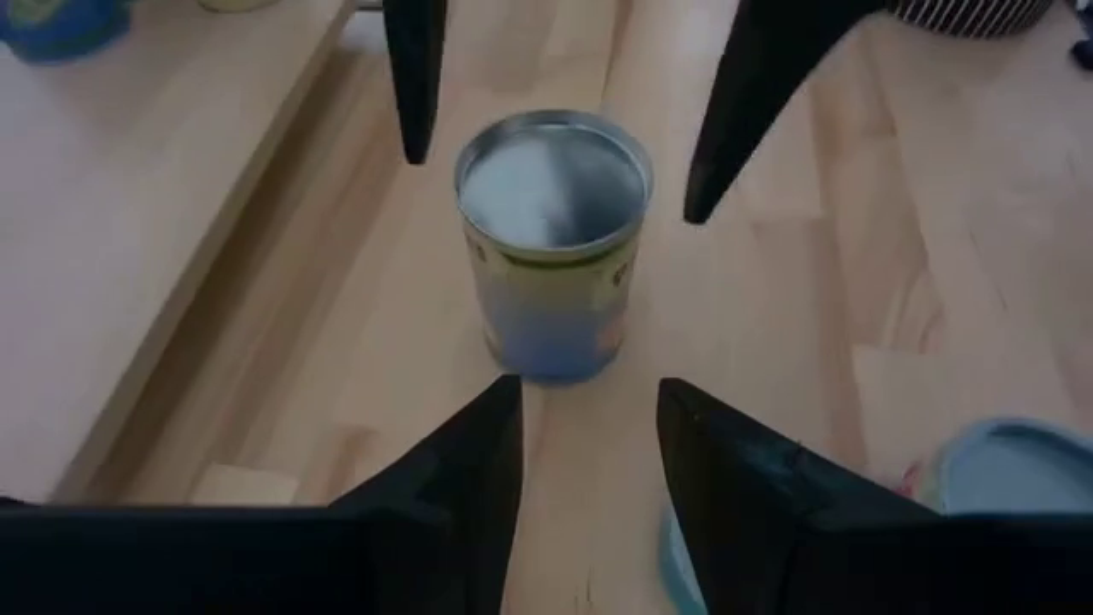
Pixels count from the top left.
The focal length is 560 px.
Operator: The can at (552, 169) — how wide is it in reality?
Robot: 5.7 centimeters
